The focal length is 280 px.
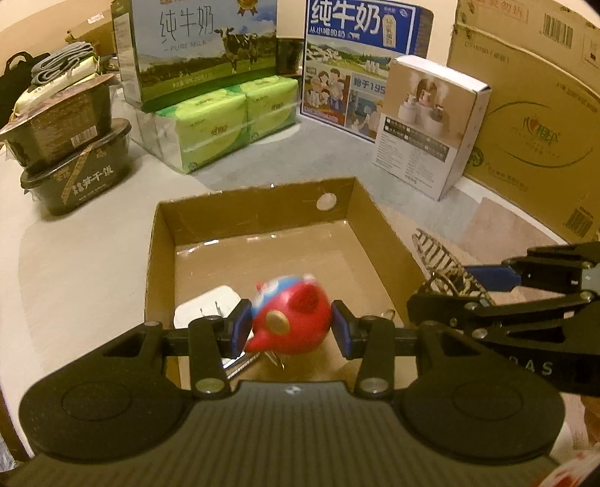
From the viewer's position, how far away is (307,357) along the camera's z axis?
222mm

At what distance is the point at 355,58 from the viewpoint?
1.370 ft

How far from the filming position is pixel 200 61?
0.36 m

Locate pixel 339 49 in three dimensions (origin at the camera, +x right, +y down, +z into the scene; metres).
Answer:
(0.087, -0.347, 0.425)

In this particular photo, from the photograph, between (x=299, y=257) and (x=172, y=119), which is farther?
(x=172, y=119)

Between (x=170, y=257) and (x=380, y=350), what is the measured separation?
244 millimetres

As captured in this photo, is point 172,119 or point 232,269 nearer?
point 232,269

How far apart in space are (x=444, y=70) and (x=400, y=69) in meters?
0.07

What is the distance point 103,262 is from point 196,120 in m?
0.23

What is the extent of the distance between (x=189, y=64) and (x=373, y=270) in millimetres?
396

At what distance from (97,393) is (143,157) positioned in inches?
19.10

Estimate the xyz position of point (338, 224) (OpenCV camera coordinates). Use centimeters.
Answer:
(5.4, -1.6, 33.5)

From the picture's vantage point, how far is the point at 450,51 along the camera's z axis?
0.34 meters

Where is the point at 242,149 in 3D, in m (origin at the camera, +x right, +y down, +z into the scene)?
(-0.087, -0.151, 0.459)

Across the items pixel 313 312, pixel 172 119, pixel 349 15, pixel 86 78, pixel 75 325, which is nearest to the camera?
pixel 313 312

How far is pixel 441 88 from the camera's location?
0.29m

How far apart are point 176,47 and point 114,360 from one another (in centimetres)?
42.5

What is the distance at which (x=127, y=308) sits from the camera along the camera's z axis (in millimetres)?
243

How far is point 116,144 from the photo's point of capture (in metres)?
0.35

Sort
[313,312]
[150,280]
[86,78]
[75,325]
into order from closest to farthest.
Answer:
1. [313,312]
2. [150,280]
3. [75,325]
4. [86,78]

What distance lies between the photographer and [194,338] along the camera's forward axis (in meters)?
0.09

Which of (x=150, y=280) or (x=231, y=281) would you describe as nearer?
(x=150, y=280)

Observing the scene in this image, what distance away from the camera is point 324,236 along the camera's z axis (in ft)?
1.05
